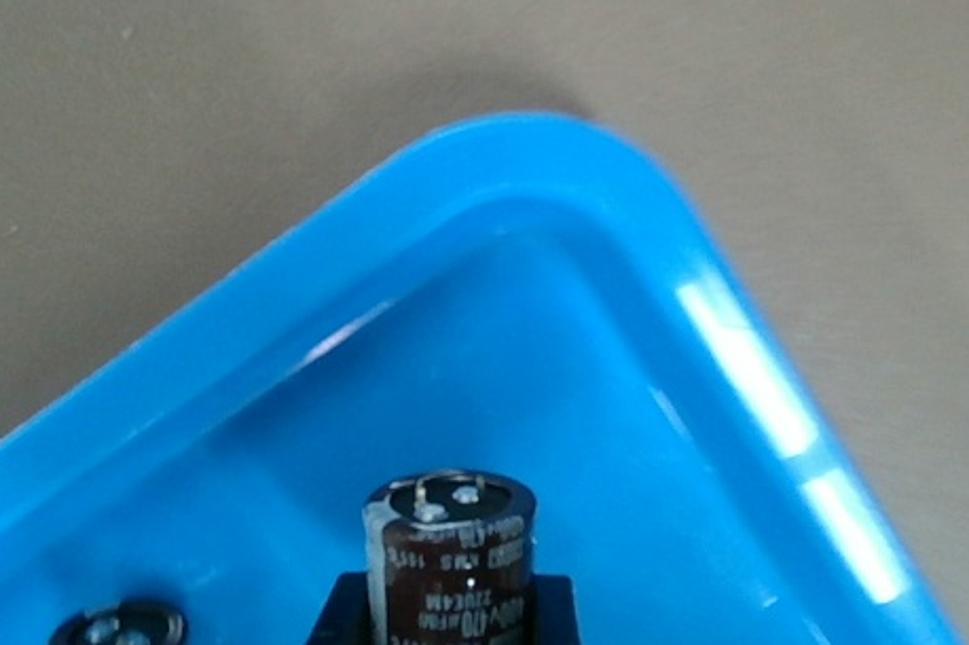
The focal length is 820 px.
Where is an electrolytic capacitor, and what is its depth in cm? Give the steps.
Location: (447, 533)
Edge pixels: (375, 623), (525, 623)
Size in pixels = 525 - 375 = 150 px
True size ≈ 2.6 cm
Depth = focal length · true size / size in pixels = 820 · 2.6 / 150 = 14.2 cm
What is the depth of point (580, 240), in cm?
16.3
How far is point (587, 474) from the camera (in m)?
0.190
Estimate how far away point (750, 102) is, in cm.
17.0
